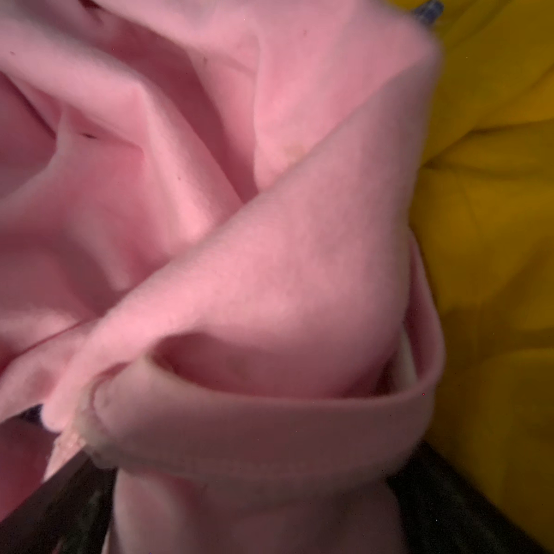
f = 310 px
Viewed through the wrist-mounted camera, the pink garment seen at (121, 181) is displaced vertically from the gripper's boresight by 6.5 cm up.
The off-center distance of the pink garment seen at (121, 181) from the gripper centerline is 4.6 cm to the left.
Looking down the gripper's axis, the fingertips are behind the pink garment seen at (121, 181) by 4.8 cm.
